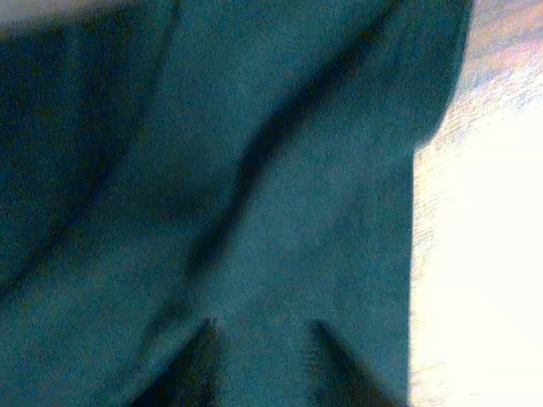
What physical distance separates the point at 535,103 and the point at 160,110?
0.15m

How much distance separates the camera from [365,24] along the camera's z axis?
145 mm

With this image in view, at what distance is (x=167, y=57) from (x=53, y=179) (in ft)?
0.30

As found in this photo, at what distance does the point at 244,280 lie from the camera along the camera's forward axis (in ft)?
0.58

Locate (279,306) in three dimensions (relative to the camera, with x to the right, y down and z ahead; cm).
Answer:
(0.4, 5.0, 17.7)

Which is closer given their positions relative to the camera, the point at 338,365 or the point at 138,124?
the point at 338,365

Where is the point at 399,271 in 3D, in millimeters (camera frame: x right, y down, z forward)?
(56, 30, 161)

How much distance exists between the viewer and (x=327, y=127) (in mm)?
154

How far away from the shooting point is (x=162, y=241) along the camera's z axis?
183mm

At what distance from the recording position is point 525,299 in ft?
0.50

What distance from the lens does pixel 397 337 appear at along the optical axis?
0.548ft

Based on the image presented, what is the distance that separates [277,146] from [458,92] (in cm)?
7.4

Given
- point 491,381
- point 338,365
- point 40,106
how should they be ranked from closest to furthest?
point 338,365
point 491,381
point 40,106

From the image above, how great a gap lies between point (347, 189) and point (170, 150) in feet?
0.28

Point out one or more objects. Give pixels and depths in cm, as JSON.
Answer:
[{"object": "cloth", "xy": [129, 170], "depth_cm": 18.0}]

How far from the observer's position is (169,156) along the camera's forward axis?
0.570 feet

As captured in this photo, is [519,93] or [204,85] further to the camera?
[204,85]

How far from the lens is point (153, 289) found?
189 millimetres
